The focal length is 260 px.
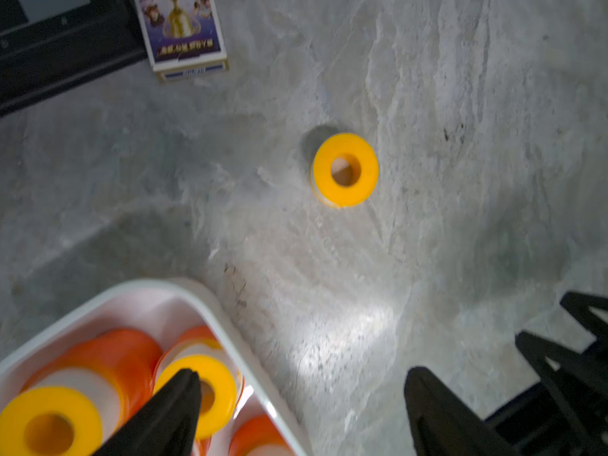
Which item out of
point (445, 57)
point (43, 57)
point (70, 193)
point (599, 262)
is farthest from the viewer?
point (599, 262)

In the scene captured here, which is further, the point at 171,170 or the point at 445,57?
the point at 445,57

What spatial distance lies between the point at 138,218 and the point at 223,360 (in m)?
0.14

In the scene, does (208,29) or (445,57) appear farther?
(445,57)

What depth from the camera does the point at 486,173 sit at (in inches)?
10.16

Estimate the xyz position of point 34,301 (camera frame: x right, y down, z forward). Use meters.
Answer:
(-0.230, 0.058, 0.216)

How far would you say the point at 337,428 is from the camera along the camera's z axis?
0.824 feet

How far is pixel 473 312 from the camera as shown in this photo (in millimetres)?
261

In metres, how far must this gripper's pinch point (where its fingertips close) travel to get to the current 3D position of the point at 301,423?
0.20

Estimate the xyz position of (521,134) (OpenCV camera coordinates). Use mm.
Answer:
(220, -88, 260)

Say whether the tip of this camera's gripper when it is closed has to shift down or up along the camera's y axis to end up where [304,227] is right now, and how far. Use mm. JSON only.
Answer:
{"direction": "up", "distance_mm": 52}

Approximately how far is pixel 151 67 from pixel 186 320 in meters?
0.21

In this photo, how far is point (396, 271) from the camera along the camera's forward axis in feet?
0.83

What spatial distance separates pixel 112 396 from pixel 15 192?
0.18 meters

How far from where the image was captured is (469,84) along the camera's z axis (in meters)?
0.25

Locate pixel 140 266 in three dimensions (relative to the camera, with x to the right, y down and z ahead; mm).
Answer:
(-147, 33, 228)

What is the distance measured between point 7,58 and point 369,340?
1.152 feet

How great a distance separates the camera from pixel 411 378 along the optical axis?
9.0 cm

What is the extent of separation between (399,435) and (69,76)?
424mm

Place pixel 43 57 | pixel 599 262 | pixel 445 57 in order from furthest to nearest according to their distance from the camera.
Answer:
1. pixel 599 262
2. pixel 445 57
3. pixel 43 57

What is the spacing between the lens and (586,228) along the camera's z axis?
0.27m

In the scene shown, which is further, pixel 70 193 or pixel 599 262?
pixel 599 262

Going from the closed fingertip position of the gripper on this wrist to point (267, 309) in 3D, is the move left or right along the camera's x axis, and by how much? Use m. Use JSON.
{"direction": "left", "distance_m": 0.035}

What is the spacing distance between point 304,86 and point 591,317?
0.30m

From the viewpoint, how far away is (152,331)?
0.732 ft

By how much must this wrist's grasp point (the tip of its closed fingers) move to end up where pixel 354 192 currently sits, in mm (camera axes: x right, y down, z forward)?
(44, -81, 129)

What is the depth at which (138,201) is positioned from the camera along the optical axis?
228 millimetres
